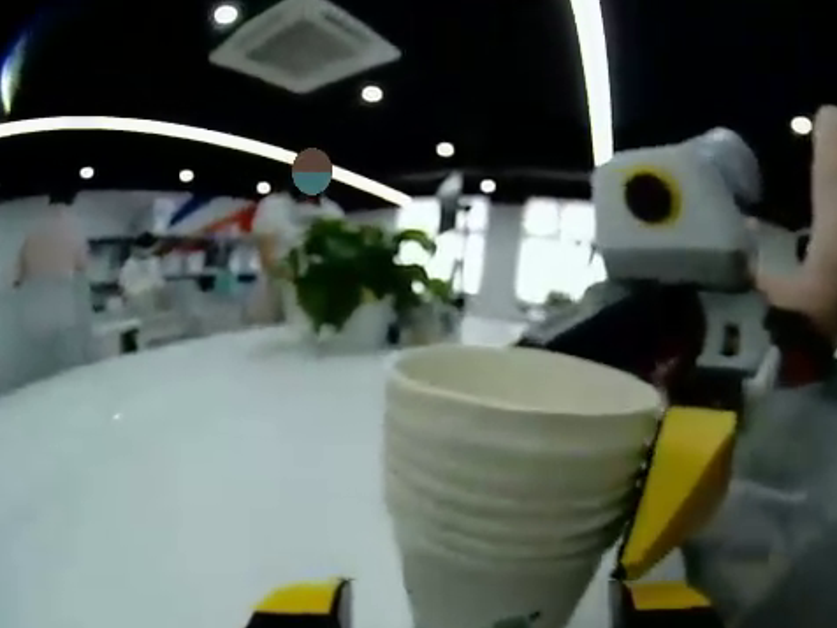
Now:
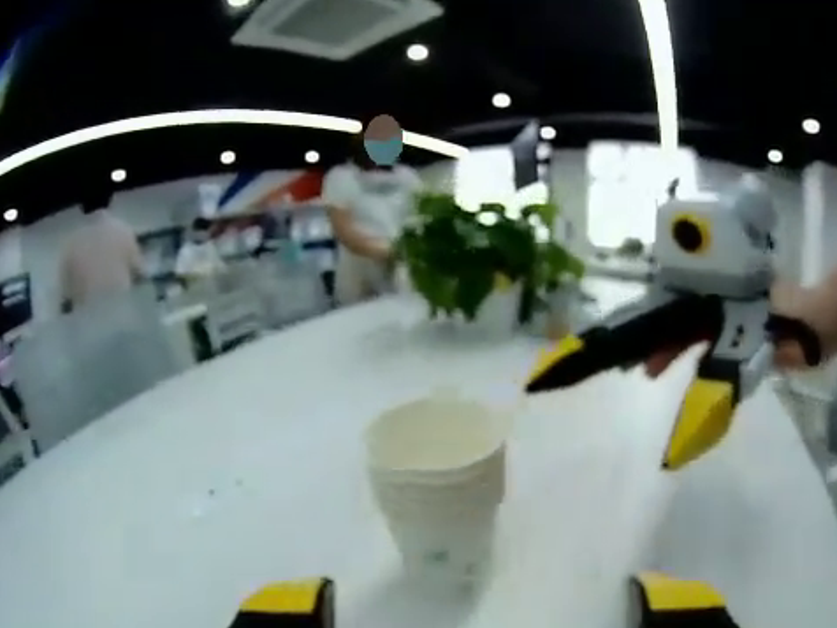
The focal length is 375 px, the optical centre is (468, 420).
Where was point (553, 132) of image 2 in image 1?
[492, 186]
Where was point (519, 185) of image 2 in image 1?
[440, 232]
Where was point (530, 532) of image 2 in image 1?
[281, 458]
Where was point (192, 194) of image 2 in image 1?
[148, 208]
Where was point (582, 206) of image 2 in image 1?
[514, 261]
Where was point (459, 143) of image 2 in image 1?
[405, 191]
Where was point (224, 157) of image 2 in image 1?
[183, 175]
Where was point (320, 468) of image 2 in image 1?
[161, 417]
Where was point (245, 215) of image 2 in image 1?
[191, 238]
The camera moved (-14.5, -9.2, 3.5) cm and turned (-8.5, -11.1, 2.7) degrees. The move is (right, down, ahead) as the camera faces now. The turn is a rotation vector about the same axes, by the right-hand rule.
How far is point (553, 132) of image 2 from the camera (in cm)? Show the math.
Match in image 1: (492, 186)
Lens distortion: too large to triangulate
Depth by eye: about 412.2 cm
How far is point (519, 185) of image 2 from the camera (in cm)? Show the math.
Match in image 1: (440, 232)
Lens distortion: too large to triangulate
Depth by eye: about 186.6 cm
